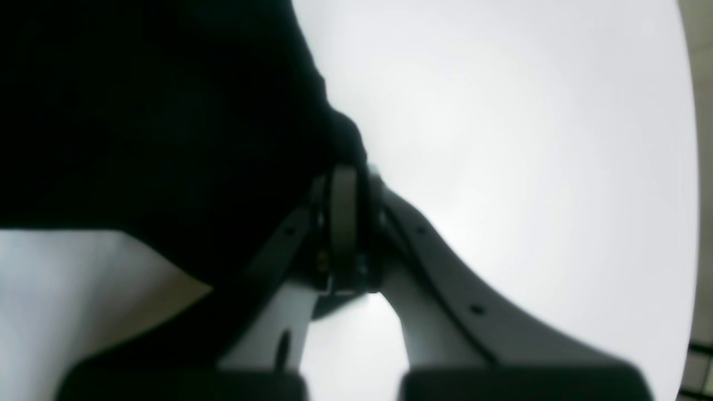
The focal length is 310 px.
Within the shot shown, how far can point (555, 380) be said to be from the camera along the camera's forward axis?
3.8 centimetres

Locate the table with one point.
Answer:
(529, 138)

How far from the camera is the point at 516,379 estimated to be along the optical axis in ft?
0.12

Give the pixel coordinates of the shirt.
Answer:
[156,122]

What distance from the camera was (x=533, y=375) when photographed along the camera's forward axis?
38 millimetres
